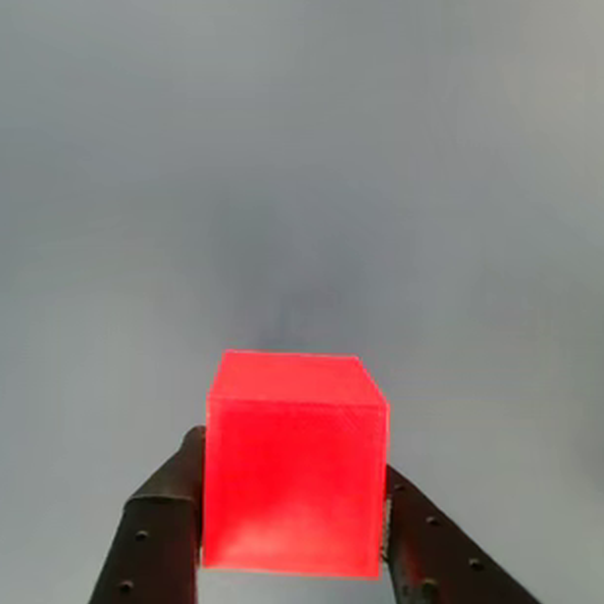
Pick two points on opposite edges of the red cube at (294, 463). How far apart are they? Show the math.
Physical size: about 3.6 cm
Opposite edges: (207, 459), (385, 468)
Size in the image = sqrt((385 - 207)^2 + (468 - 459)^2) = 178 px
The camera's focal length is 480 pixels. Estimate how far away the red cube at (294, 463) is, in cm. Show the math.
Depth = focal length * physical size / size in the image = 480 * 3.6 / 178 = 9.7 cm
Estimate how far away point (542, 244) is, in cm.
17.5
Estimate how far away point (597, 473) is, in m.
0.184
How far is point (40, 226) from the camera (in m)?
0.175
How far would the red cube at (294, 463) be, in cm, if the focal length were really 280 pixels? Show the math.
Depth = focal length * physical size / size in the image = 280 * 3.6 / 178 = 5.7 cm
